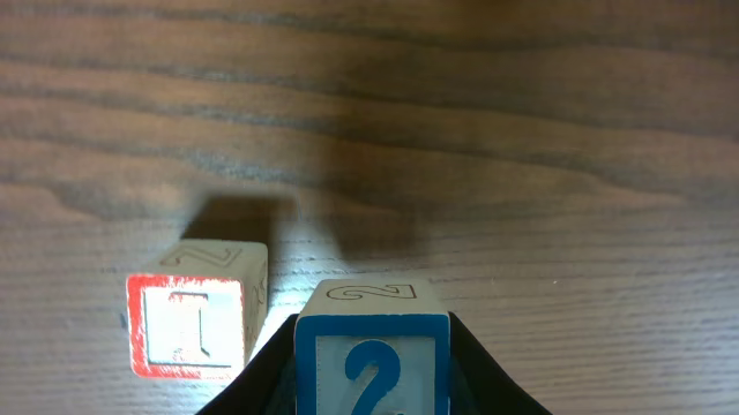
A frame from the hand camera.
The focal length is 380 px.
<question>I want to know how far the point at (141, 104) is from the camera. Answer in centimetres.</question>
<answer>11.4 centimetres</answer>
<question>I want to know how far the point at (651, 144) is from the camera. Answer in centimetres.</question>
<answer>12.5 centimetres</answer>
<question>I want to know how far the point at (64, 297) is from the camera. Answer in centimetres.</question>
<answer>12.5 centimetres</answer>
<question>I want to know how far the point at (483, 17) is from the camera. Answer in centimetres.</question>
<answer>11.4 centimetres</answer>
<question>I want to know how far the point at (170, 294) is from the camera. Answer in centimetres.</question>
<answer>9.6 centimetres</answer>
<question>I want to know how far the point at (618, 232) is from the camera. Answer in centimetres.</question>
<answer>13.1 centimetres</answer>
